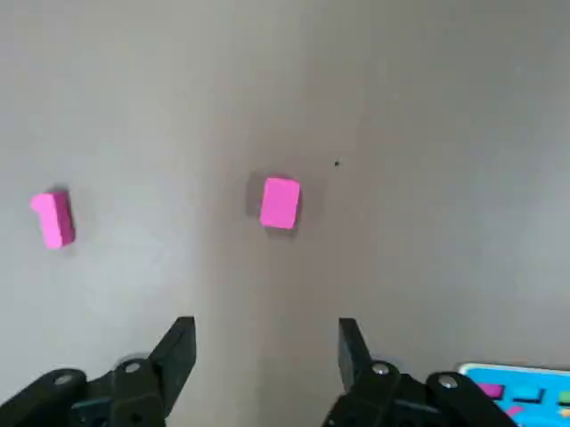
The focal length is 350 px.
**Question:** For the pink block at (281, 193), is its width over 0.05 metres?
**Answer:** no

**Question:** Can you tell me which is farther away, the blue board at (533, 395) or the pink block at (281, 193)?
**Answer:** blue board

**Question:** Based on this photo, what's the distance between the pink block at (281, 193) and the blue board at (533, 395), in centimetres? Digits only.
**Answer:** 25.9

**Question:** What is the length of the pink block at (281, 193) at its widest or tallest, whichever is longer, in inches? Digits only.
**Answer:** 1.3

